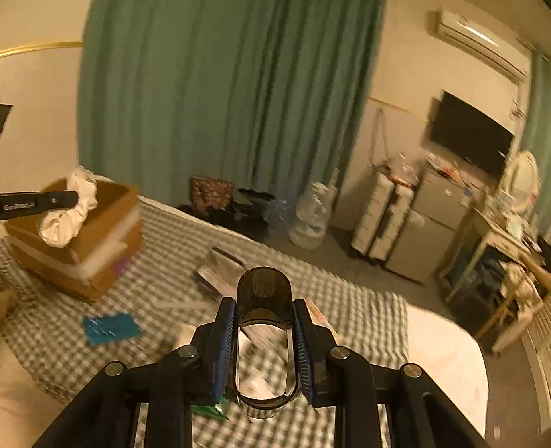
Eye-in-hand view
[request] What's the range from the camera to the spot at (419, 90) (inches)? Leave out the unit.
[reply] 55.7
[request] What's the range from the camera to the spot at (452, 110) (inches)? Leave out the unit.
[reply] 51.3
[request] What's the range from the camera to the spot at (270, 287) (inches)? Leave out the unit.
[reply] 4.7
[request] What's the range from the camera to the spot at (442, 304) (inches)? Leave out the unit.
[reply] 57.4
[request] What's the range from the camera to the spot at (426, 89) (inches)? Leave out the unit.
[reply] 54.5
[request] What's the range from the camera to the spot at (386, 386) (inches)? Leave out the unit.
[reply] 2.3
